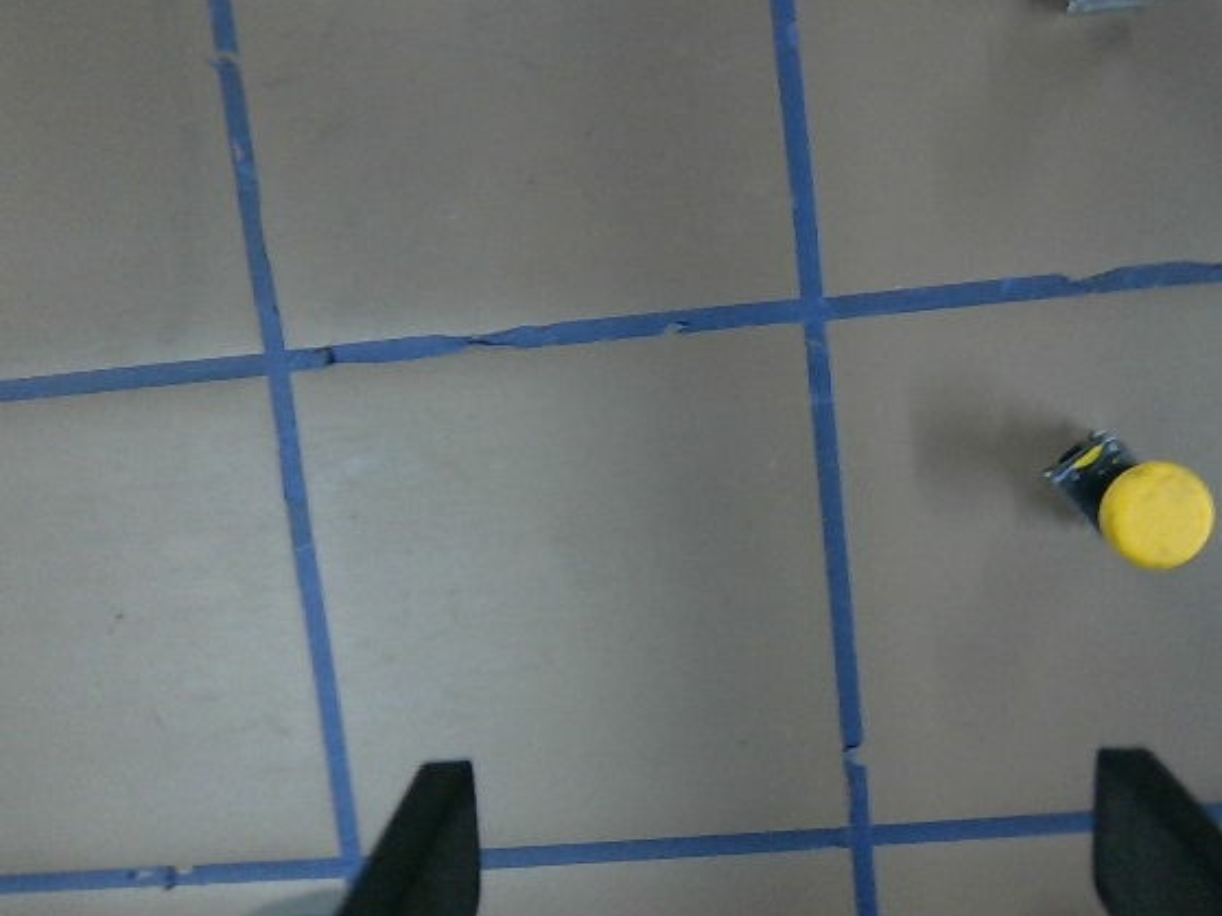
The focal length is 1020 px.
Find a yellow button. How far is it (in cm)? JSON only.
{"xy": [1159, 508], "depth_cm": 36.0}
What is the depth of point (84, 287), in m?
0.454
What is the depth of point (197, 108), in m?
0.441
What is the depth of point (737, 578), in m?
0.452
